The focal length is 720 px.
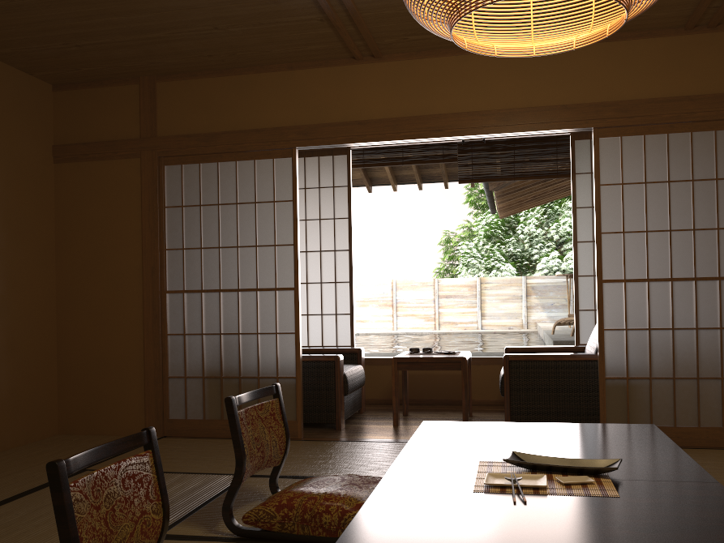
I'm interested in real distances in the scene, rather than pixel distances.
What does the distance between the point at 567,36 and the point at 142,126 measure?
345 centimetres

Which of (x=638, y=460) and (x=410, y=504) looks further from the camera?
(x=638, y=460)

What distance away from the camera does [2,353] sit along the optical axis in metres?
4.57

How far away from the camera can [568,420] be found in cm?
471

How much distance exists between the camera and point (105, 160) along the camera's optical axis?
16.7 ft

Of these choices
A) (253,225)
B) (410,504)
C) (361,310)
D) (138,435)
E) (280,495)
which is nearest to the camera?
(410,504)

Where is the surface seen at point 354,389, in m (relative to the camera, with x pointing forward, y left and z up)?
(5.34, 0.05, -0.88)

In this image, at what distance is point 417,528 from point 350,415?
3653mm

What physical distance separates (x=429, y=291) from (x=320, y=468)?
28.2ft

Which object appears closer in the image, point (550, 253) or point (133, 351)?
point (133, 351)

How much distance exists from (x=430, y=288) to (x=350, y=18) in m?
8.55

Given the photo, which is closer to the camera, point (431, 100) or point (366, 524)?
point (366, 524)

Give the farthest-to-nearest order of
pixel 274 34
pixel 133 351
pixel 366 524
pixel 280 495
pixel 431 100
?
pixel 133 351
pixel 431 100
pixel 274 34
pixel 280 495
pixel 366 524

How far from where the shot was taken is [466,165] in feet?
20.7

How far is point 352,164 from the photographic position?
6541mm

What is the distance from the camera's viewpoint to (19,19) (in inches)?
158

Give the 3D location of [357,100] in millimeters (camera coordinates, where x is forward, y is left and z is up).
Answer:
(4724, 32, 1118)

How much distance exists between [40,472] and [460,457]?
259cm

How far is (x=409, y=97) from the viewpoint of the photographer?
466 cm

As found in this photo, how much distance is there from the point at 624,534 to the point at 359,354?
4.17 meters

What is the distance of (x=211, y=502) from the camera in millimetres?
3263

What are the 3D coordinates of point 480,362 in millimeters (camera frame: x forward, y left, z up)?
(6145, -1015, -783)

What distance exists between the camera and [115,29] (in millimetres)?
4177
